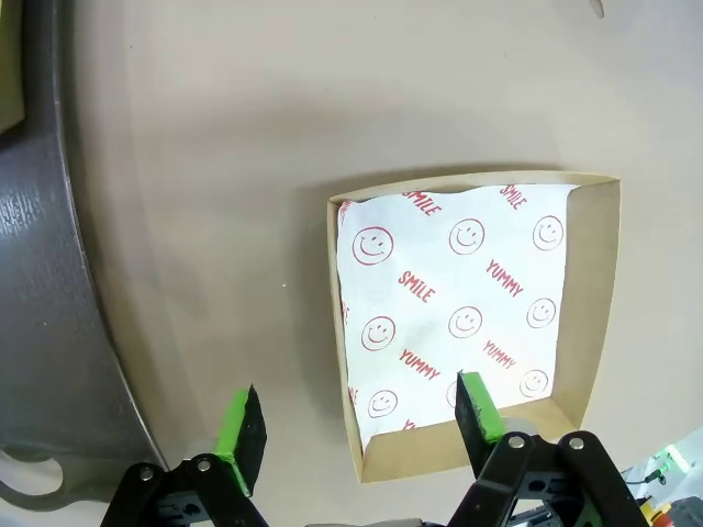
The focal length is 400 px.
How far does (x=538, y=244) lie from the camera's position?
185 mm

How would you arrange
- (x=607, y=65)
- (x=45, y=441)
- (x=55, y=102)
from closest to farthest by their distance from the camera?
(x=55, y=102) → (x=607, y=65) → (x=45, y=441)

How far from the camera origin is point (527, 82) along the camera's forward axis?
160mm

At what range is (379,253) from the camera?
17.6 centimetres

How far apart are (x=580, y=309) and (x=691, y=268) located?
11.5 cm

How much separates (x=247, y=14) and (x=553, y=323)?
21.8cm

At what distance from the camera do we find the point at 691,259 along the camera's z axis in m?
0.20

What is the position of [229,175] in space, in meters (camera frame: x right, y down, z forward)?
(-0.052, -0.040, 0.161)

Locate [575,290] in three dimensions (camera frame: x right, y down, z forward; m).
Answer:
(0.121, 0.011, 0.191)

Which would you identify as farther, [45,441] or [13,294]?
[45,441]

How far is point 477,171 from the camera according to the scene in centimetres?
17.1

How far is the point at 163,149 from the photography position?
0.505 feet

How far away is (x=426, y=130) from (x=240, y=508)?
155 mm

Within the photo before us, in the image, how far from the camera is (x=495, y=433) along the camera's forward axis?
0.10 m

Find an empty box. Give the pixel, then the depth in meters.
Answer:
(461, 318), 0.193 meters

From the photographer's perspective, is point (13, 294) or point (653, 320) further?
point (653, 320)

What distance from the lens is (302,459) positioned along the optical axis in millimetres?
212

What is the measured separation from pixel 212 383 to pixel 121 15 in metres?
0.19
